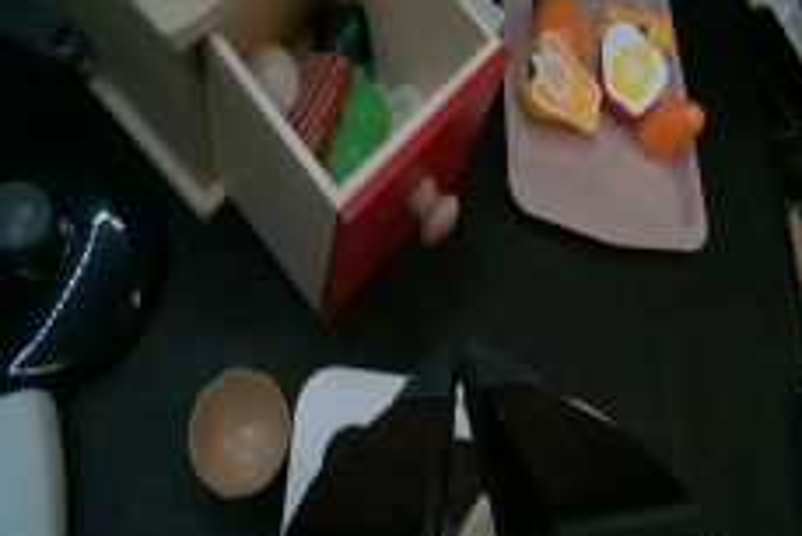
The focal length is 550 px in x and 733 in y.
In the depth comparison of the small wooden bowl at (239,429) and the pink tray at (607,187), the closer one is the small wooden bowl.
Along the camera's viewing axis, the open drawer at (344,106) is 11.7 inches out.
To grasp the small wooden bowl at (239,429), the gripper must open about 1.6 inches.
Between the small wooden bowl at (239,429) and the open drawer at (344,106), the distance is 5.4 inches.
